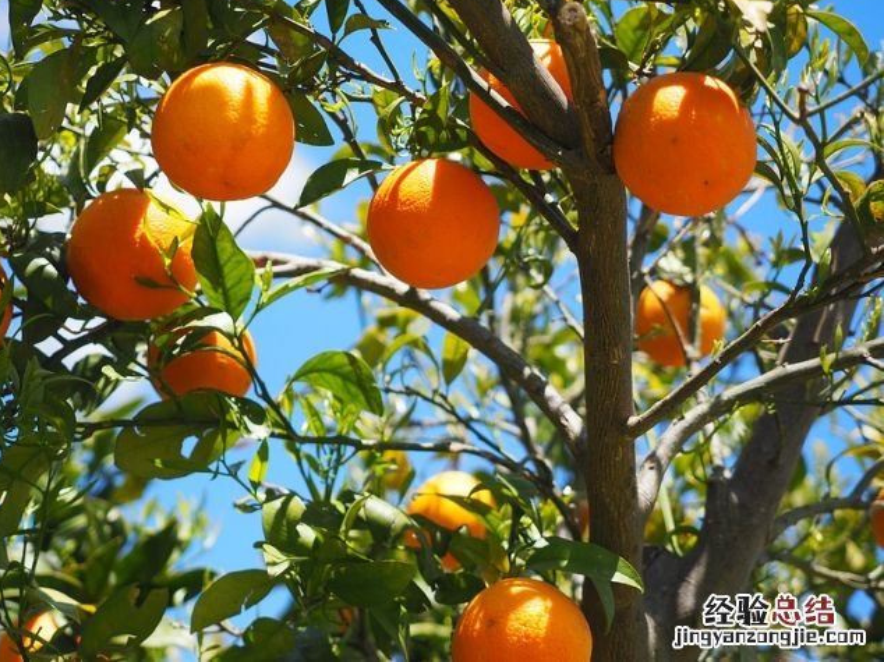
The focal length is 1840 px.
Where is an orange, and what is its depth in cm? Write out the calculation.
Position in the image: (223, 133)
Endpoints: (154, 120), (293, 144)
Span in pixels = sqrt((293 - 154)^2 + (144 - 120)^2) = 141 px
Physical span ≈ 7.1 cm
Distance from the camera = focal length * physical span / span in pixels = 1840 * 7.1 / 141 = 92.7 cm
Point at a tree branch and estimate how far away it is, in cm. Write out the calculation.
Position in the image: (452, 325)
Endpoints: (254, 252), (580, 420)
Span in pixels = sqrt((580 - 254)^2 + (420 - 252)^2) = 367 px
Physical span ≈ 22.5 cm
Distance from the camera = focal length * physical span / span in pixels = 1840 * 22.5 / 367 = 112.8 cm
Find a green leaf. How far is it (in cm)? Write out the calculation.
Position in the image: (172, 435)
Endpoints: (115, 460), (225, 417)
Span in pixels = sqrt((225 - 115)^2 + (460 - 417)^2) = 118 px
Physical span ≈ 6.7 cm
Distance from the camera = focal length * physical span / span in pixels = 1840 * 6.7 / 118 = 104.5 cm
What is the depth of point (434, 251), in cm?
97.2
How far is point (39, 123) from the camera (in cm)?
93.8
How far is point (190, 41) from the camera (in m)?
0.965
